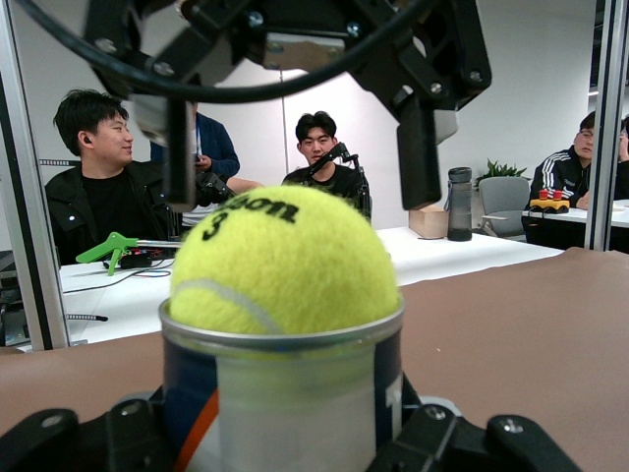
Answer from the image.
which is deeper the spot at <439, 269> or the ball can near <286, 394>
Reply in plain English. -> Of the spot at <439, 269> and the ball can near <286, 394>, the camera is farther from the spot at <439, 269>.
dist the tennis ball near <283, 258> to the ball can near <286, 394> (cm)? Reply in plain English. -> The ball can near <286, 394> lies at a distance from the tennis ball near <283, 258> of about 3.1 centimeters.
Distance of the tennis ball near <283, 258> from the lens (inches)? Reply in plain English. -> The estimated depth of the tennis ball near <283, 258> from the camera is 3.5 inches.
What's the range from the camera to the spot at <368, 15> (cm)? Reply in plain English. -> The spot at <368, 15> sits 16.1 centimeters from the camera.
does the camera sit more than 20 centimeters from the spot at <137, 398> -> Nope.
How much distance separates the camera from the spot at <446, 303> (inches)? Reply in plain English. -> From the lens, the spot at <446, 303> is about 27.0 inches away.
